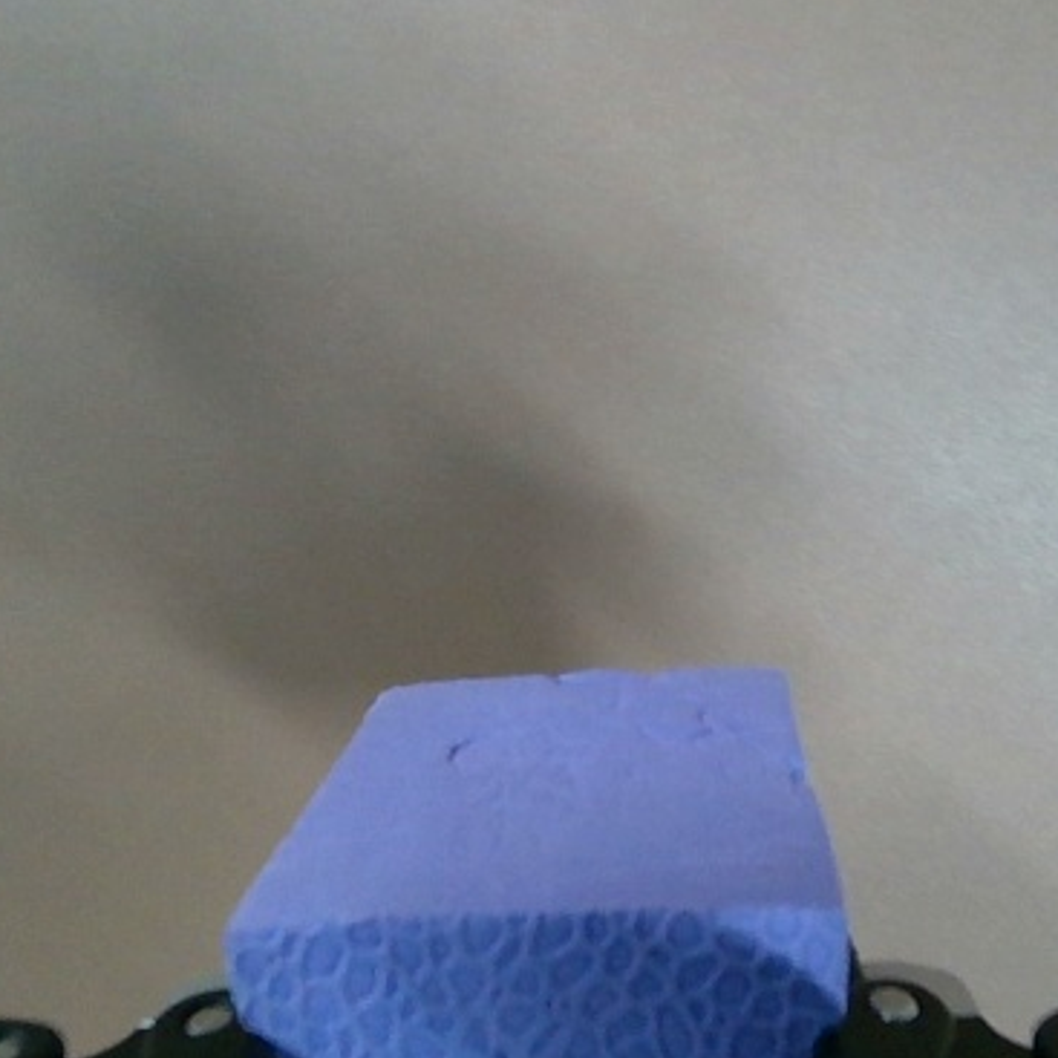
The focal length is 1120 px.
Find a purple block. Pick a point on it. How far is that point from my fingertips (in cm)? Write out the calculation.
Where the fingertips would meet: at (585, 895), depth ~ 16.4 cm
Purple block: at (546, 932), depth ~ 10.3 cm
Forward = object depth - fingertip depth = 10.3 - 16.4 = -6.1 cm
Right of the fingertips ~ 0.0 cm
Down from the fingertips ~ -1.9 cm
Total distance = sqrt(forward**2 + right**2 + down**2) = sqrt((-6.1)**2 + 0.0**2 + (-1.9)**2) = 6.4 cm
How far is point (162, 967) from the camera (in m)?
0.273
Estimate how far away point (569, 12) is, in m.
0.234
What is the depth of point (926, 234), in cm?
23.7
